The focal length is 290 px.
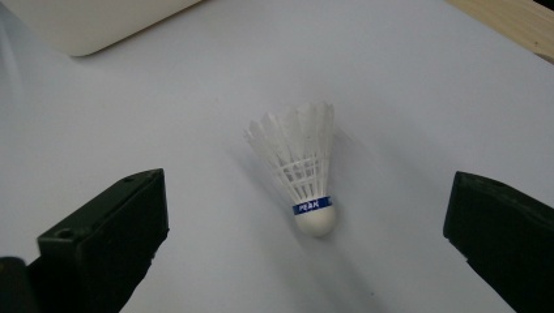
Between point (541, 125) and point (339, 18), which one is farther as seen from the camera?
point (339, 18)

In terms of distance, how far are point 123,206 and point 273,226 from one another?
0.463 feet

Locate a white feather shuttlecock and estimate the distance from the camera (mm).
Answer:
(301, 164), 173 mm

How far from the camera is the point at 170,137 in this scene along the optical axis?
232 millimetres

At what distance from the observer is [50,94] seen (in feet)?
0.873

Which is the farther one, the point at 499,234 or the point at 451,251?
the point at 451,251

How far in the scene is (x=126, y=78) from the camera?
0.267m

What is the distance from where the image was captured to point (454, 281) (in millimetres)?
166

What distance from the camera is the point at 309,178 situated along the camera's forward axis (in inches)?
6.86

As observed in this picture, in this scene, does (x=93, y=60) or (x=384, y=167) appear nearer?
(x=384, y=167)

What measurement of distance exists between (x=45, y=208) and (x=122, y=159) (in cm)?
6.4

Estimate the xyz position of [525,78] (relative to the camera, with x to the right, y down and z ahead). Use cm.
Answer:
(20.5, -6.4, 23.2)

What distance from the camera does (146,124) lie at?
9.47 inches

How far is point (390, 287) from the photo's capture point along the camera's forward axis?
16.8cm

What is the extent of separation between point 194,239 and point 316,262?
8.3cm

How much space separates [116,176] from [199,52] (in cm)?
13.8

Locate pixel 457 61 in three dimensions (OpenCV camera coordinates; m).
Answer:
(0.158, -0.082, 0.246)

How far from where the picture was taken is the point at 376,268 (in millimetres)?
174
